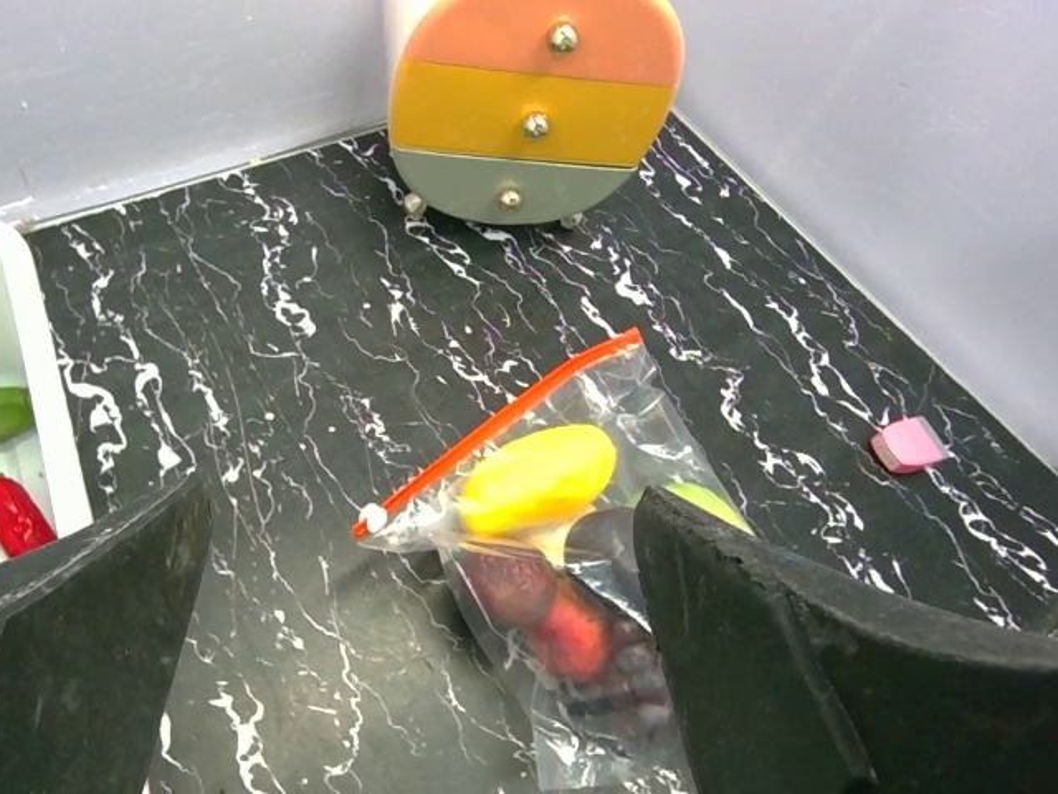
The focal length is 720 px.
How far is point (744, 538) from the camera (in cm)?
10.7
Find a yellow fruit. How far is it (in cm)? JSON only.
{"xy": [544, 475], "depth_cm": 47.3}
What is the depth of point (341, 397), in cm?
56.8
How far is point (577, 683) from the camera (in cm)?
42.0
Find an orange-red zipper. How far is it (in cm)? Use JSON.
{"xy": [627, 339], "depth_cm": 53.3}
